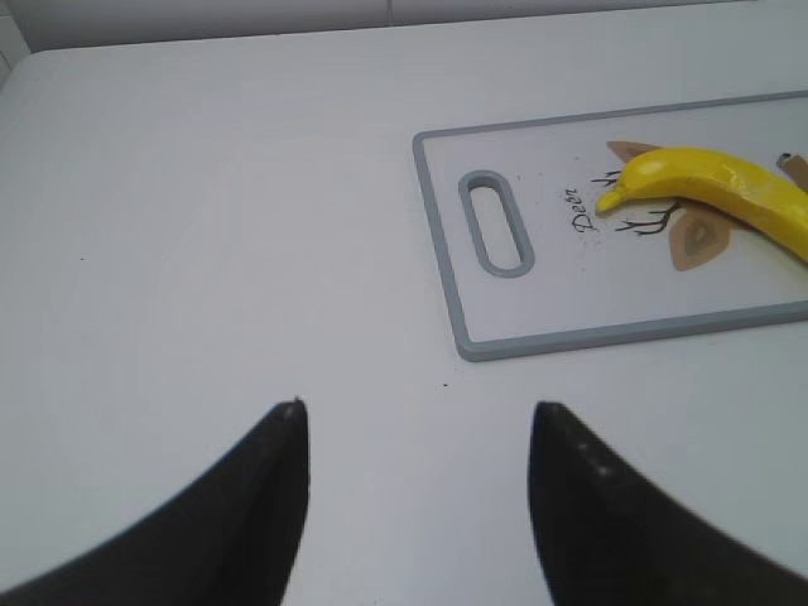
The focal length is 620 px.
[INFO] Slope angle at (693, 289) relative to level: 1°
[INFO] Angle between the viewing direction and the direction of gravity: 37°
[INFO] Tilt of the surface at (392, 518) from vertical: 90°
